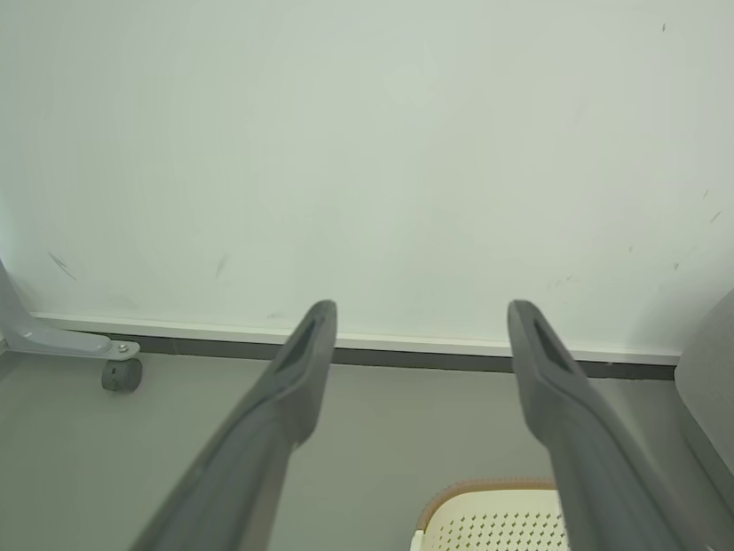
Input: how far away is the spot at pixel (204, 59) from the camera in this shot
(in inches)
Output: 22.8
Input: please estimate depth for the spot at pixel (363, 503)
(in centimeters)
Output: 56.3
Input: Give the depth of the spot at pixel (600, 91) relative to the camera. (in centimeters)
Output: 54.4
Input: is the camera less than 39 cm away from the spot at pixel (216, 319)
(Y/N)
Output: N
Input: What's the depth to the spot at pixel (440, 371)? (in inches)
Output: 30.5
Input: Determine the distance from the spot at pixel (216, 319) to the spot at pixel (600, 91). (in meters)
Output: 0.692
